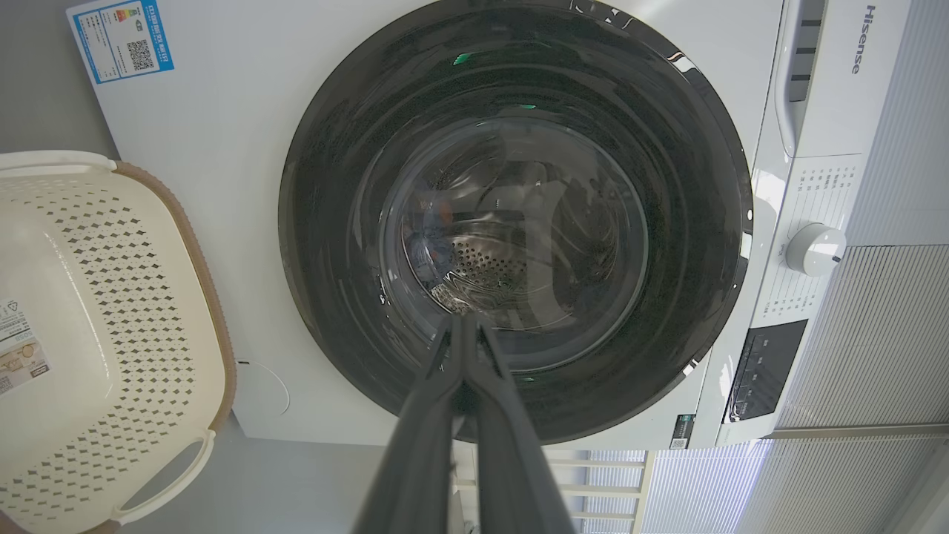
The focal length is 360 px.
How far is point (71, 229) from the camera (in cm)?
33.3
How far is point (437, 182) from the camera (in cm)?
38.0
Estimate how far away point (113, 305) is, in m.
0.369
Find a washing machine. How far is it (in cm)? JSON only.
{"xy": [554, 165], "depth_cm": 36.0}
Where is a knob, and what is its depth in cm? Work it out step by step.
Location: (818, 243)
Endpoints: (807, 274), (823, 225)
Apparent size = √((823 − 807)² + (274 − 225)²) = 52 px
Real size ≈ 5.1 cm
Depth = focal length × real size / apparent size = 360 × 5.1 / 52 = 35.3 cm
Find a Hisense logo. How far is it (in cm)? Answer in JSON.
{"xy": [855, 71], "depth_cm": 27.9}
